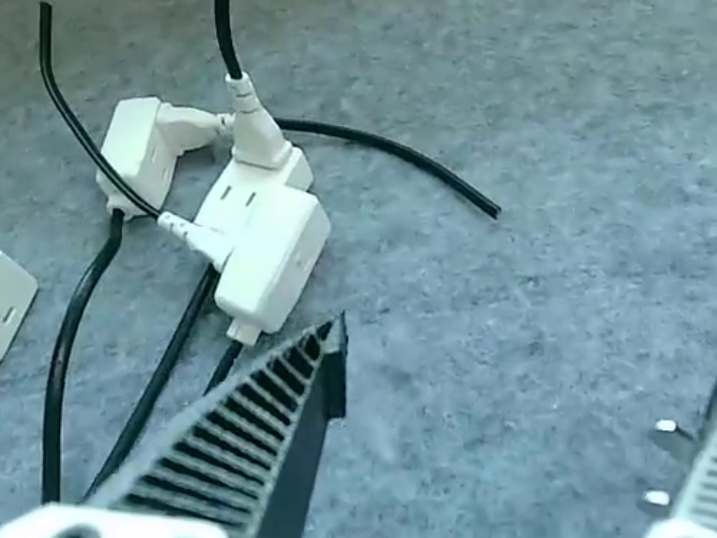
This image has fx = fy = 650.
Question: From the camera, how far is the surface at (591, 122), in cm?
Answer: approx. 26.1 centimeters

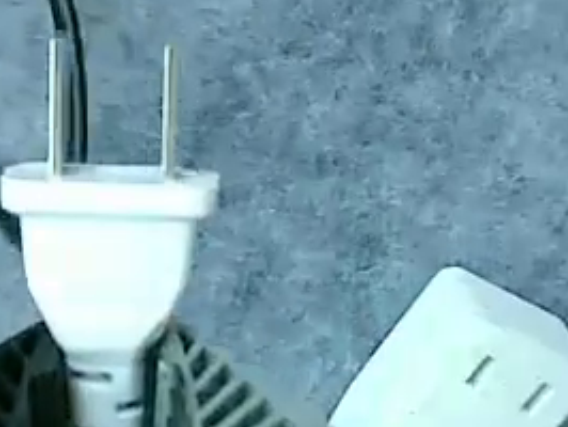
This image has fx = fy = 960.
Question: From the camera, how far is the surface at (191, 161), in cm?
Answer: approx. 19.0 centimeters

